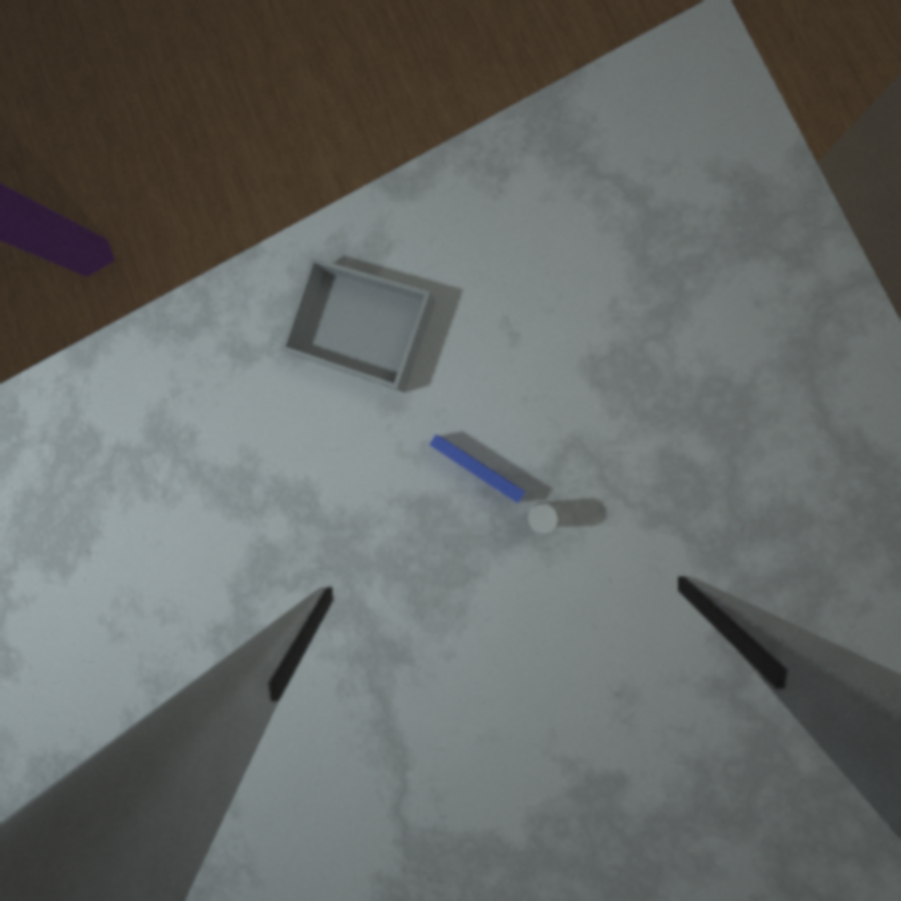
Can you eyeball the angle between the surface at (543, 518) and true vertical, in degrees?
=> 90°.
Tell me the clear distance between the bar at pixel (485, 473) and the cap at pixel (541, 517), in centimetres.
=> 0.8 cm.
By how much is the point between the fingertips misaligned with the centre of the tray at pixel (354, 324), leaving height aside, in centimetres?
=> 16.8 cm.
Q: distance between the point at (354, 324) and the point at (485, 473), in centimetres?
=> 13.8 cm.
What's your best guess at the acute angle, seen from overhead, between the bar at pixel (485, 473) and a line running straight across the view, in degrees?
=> 33°.
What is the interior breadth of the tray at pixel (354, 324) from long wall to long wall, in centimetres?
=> 6.0 cm.
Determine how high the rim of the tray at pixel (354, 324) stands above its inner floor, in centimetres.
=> 1.4 cm.
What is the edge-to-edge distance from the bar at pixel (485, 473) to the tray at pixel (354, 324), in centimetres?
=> 3.8 cm.
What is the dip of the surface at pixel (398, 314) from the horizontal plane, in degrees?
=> 0°.
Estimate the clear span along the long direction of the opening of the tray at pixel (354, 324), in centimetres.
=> 8.2 cm.
